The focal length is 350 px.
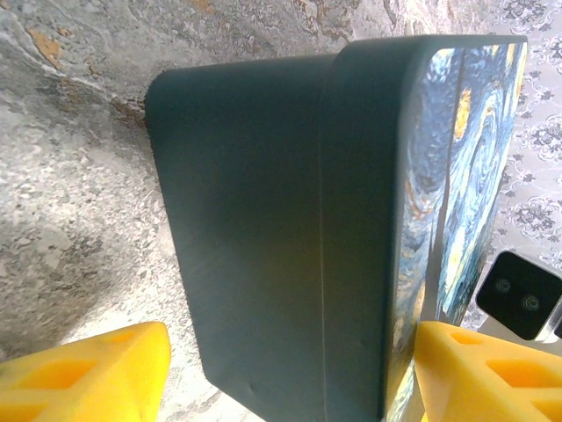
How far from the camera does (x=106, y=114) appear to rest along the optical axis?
8.9 cm

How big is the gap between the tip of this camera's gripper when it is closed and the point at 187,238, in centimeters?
4.3

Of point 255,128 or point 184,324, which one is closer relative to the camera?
point 255,128

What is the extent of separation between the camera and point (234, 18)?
4.57 inches

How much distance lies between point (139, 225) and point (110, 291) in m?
0.021

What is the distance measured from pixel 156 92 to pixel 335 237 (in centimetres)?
6.4

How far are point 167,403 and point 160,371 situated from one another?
1.89 inches

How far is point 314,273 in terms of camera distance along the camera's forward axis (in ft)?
0.246

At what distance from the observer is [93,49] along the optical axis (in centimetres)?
8.4

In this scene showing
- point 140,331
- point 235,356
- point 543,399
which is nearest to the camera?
point 543,399

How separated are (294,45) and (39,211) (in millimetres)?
113

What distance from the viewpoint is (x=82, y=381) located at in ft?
0.203

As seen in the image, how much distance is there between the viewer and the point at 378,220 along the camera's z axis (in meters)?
0.061

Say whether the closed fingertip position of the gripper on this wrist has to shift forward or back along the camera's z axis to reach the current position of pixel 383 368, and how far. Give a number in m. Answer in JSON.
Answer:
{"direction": "back", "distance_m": 0.020}

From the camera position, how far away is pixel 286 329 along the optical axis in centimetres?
8.9

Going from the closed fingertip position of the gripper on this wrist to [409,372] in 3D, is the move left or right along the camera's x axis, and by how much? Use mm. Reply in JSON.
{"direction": "right", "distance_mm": 32}

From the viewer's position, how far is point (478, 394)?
0.063 m

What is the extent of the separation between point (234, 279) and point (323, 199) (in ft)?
0.139

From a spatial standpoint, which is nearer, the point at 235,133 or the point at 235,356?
the point at 235,133

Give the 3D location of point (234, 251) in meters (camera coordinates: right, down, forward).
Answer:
(-0.013, 0.010, 0.091)

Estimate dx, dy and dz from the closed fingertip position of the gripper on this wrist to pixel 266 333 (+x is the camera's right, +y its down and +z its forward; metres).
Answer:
(-0.007, -0.001, 0.003)

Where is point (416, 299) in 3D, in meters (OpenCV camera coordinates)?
(0.031, 0.021, 0.081)

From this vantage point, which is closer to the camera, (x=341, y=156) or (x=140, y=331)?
(x=341, y=156)

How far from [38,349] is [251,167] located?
7.2 cm

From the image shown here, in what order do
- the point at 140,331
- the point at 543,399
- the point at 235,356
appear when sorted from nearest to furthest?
1. the point at 543,399
2. the point at 140,331
3. the point at 235,356

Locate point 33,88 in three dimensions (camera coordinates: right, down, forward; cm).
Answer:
(-5.6, -2.7, 7.6)

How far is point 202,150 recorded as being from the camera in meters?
0.085
